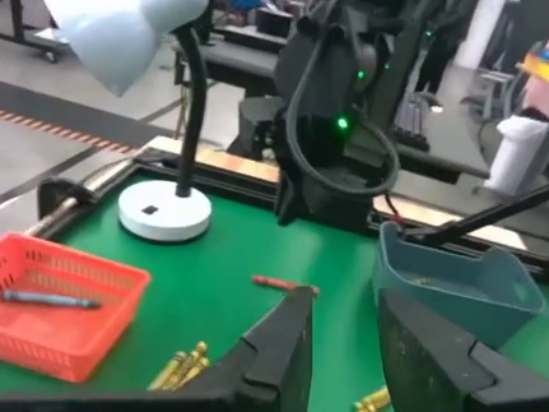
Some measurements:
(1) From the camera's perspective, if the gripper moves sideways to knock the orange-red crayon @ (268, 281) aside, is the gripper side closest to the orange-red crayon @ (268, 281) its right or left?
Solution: Left.
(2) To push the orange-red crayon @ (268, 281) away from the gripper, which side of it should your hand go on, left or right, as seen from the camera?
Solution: Right.
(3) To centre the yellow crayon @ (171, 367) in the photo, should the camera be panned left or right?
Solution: Left.
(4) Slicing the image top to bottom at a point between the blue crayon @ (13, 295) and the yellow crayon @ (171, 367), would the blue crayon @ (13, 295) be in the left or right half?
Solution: Left.
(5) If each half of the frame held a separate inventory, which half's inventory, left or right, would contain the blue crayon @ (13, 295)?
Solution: Left.
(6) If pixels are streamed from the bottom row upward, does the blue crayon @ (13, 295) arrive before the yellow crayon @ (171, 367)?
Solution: No.
